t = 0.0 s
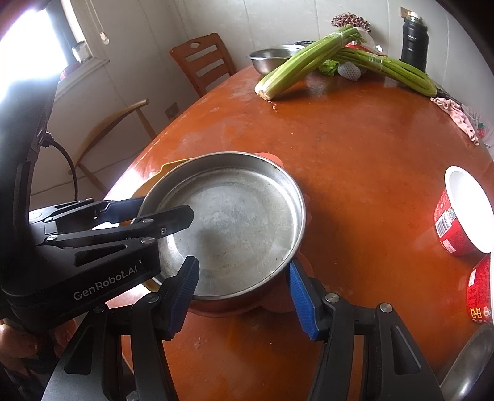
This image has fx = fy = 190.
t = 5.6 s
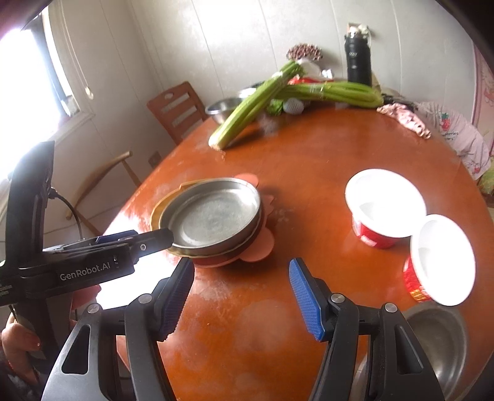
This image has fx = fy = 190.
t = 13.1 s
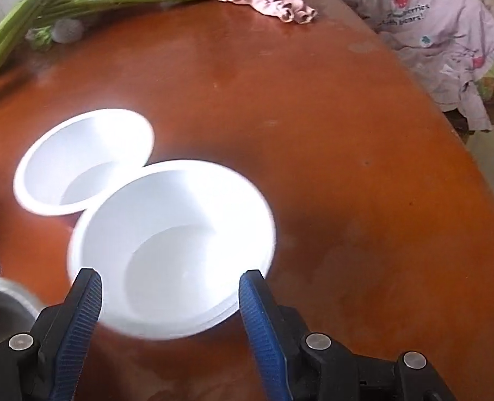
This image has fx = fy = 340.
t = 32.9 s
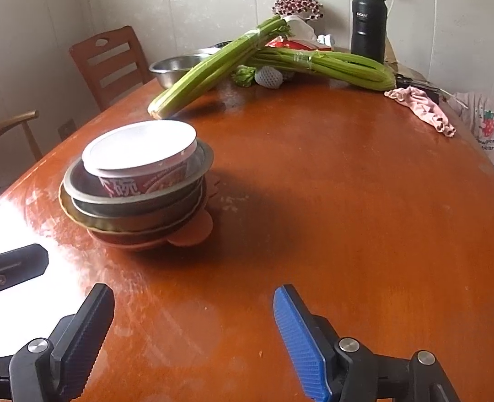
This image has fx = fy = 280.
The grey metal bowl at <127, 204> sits 20.9cm from the camera.
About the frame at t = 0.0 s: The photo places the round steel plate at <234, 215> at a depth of 16.4cm.
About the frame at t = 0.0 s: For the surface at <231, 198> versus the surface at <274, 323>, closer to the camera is the surface at <274, 323>.
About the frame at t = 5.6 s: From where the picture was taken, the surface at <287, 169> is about 34.0cm away.
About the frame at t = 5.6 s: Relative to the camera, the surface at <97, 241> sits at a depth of 15.7cm.
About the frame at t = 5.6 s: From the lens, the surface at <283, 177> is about 32.4cm away.
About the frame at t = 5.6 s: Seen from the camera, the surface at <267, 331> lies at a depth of 17.0cm.
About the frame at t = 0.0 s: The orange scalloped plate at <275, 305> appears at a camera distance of 13.8cm.
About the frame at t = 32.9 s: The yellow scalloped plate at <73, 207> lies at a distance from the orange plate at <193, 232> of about 11.8cm.
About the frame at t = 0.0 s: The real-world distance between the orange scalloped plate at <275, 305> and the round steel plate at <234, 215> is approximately 8.3cm.
